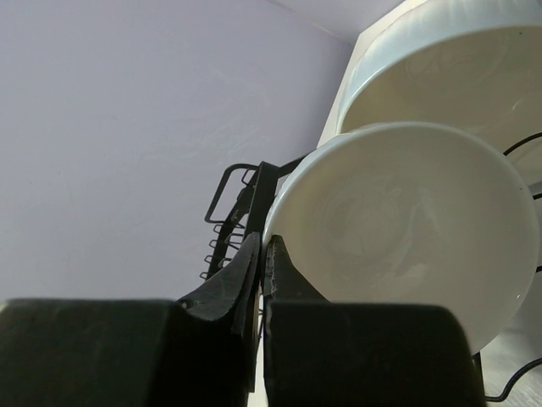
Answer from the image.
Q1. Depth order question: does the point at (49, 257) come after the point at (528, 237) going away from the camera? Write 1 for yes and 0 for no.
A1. 1

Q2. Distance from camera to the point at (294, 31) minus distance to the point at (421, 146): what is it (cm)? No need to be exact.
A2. The point at (294, 31) is farther by 49 cm.

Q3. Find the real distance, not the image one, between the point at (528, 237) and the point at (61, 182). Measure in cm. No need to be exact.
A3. It comes to 67 cm.

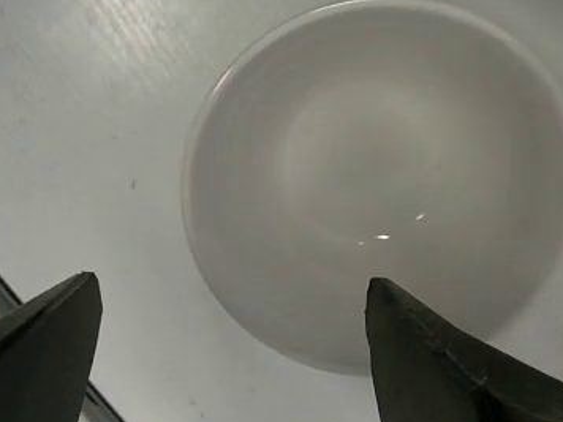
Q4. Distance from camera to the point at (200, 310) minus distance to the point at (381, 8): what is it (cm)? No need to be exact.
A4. The point at (200, 310) is farther by 4 cm.

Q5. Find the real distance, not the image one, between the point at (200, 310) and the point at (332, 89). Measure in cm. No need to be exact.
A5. It comes to 11 cm.

